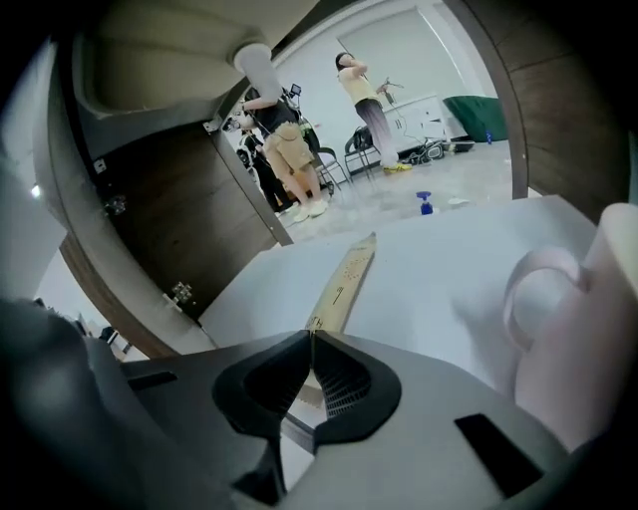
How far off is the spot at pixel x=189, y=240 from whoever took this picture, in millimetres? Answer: 332 millimetres
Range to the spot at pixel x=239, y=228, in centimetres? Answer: 44.5 centimetres
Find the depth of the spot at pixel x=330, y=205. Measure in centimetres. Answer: 151.1 centimetres
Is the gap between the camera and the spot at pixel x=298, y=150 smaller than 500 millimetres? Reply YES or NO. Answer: NO
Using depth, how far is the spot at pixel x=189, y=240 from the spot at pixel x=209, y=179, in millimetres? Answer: 195 millimetres
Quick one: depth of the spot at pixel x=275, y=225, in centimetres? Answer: 55.0 centimetres
